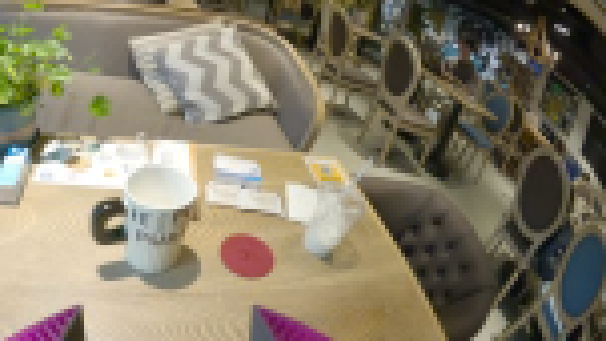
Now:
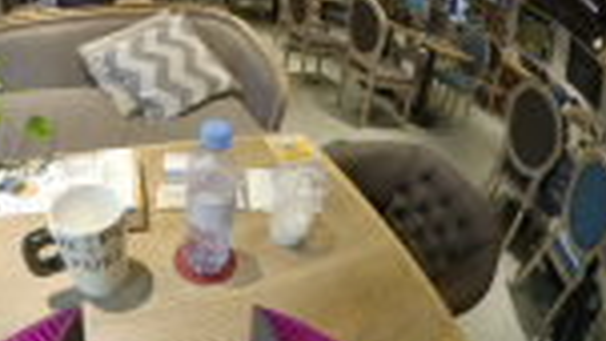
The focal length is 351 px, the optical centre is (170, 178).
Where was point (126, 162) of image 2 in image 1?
[182, 155]
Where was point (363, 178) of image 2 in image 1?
[384, 210]
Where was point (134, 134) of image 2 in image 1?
[173, 132]
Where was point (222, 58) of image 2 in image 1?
[265, 75]
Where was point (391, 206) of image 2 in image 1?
[402, 241]
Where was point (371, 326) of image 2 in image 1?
[381, 336]
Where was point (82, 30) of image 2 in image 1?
[135, 23]
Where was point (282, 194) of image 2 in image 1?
[320, 208]
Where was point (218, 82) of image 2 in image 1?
[258, 97]
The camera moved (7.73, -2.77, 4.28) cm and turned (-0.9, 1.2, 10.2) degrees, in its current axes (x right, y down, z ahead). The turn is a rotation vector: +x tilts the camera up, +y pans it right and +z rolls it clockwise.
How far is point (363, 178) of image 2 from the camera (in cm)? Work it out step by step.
Match in image 1: (384, 210)
Lens distortion: too large to triangulate
Depth by eye ≈ 91.6 cm
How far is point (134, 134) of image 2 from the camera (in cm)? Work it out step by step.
Match in image 1: (173, 132)
Lens distortion: small
Corrected for the turn = (173, 132) rotated by (0.9, -1.2, -10.2) degrees = (157, 127)
Parallax in x = 157 - 134 = 23 px
Pixels from centre = 157 - 170 = -13 px
Depth = (focal length × move right - pixels from centre × move ahead) / parallax = (351 × 7.73 - (-13) × 4.28) / 23 = (2713.23 - (-55.64)) / 23 = 2768.87 / 23 = 120.4 cm
